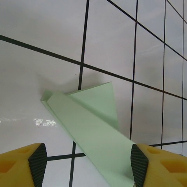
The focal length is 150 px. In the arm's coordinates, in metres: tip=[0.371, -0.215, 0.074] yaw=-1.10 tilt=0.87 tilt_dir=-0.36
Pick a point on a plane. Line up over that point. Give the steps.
Plane: at (95, 132)
Going straight down, the gripper lands at: (43, 135)
Error right in the picture: about 0.057 m
Error up in the picture: about -0.002 m
Picture right, in the arm's axes = (cos(yaw), sin(yaw)) = (cos(-1.10), sin(-1.10)) = (0.454, -0.891)
Picture up, in the arm's axes = (-sin(yaw), cos(yaw)) = (0.891, 0.454)
Move = error right * picture right + error up * picture up = 0.057 * (0.454, -0.891) + (-0.002) * (0.891, 0.454) = (0.024, -0.052) m
Target = tip + move = (0.371, -0.215) + (0.024, -0.052) = (0.395, -0.267) m
Distance to move = sqrt(0.024^2 + (-0.052)^2) = 0.057 m
Lined up before moving (within 0.02 m)? 0.057 >= 0.02, so no
